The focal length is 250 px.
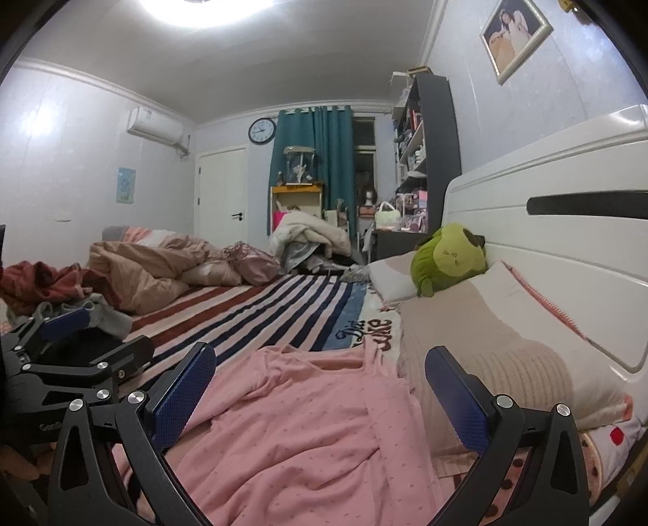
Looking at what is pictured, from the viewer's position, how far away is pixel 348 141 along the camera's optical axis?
2811 millimetres

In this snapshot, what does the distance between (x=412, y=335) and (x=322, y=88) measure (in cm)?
312.7

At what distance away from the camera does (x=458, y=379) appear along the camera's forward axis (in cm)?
8.4

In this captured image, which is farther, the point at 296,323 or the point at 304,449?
the point at 296,323

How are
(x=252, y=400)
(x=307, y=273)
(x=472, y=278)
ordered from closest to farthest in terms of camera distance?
(x=252, y=400) < (x=472, y=278) < (x=307, y=273)

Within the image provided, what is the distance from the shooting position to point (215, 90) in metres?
2.30

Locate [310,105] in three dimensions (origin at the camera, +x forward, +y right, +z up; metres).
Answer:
(2.825, -0.125, 2.295)

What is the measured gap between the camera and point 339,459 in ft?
0.83

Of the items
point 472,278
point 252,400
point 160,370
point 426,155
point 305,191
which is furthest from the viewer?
point 305,191

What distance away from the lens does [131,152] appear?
200.8 cm

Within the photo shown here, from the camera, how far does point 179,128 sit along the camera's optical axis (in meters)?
2.57

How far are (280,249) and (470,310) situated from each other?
63.34 inches

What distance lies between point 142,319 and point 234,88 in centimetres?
298.7

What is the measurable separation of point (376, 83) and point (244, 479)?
3.35 meters

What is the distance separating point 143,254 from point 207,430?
2.579 ft

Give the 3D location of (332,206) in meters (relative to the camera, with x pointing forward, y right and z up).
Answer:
(2.961, 0.159, 0.827)

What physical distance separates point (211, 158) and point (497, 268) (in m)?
3.75

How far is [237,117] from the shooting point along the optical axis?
3015 mm

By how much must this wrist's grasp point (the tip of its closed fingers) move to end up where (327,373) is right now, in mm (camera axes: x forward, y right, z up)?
(357, 14, -166)

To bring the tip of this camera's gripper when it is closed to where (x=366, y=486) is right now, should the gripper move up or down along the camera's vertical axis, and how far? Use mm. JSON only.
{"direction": "down", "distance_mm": 209}

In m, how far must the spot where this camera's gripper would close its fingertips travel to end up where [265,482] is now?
0.22

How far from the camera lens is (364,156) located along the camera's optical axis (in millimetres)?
2973

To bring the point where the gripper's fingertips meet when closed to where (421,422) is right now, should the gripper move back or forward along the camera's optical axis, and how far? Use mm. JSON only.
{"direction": "forward", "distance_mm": 134}

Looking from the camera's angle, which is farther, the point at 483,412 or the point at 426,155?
the point at 426,155

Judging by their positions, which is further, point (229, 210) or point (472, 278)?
point (229, 210)

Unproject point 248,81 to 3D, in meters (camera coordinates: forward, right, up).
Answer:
(2.226, -0.846, 2.293)

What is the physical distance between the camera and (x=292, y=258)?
6.645 ft
